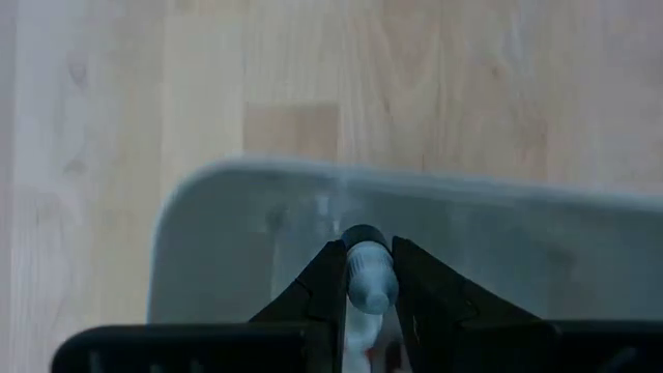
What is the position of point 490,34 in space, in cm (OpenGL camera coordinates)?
(6.5, 6.5, -13.8)

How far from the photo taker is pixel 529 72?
0.136 metres

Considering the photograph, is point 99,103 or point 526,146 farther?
point 99,103

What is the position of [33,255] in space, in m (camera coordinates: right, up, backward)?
(-0.161, -0.035, -0.178)

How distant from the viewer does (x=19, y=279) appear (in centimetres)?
18.0

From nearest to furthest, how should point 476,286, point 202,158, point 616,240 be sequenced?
point 476,286 → point 616,240 → point 202,158

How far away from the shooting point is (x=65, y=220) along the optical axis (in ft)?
0.572

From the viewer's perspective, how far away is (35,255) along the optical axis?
0.178 meters

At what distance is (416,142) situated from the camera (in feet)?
0.474

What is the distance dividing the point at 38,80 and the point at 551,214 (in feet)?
0.841

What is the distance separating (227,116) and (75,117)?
0.280 feet

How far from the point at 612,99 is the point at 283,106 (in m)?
0.136

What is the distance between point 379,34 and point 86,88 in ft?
0.494

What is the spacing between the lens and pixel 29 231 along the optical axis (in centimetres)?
17.8

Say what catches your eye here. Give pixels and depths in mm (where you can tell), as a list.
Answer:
- small food coloring bottle (369,279): 84 mm
- tray (229,238)

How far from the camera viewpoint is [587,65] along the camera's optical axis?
13.3 cm

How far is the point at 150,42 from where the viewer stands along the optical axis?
164 mm

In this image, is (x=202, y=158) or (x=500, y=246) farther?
(x=202, y=158)
